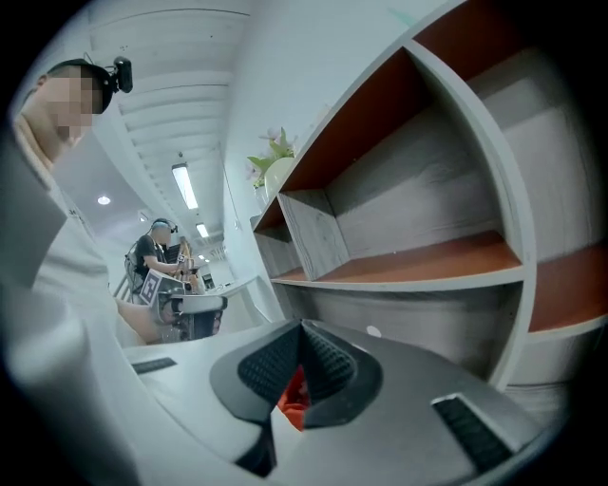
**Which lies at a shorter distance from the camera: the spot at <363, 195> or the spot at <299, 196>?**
the spot at <363, 195>

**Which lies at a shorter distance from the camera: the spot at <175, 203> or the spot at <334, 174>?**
the spot at <334, 174>

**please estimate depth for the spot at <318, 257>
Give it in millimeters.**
roughly 302 mm

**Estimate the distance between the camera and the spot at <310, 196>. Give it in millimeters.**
roughly 331 mm

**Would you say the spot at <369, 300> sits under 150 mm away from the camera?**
no

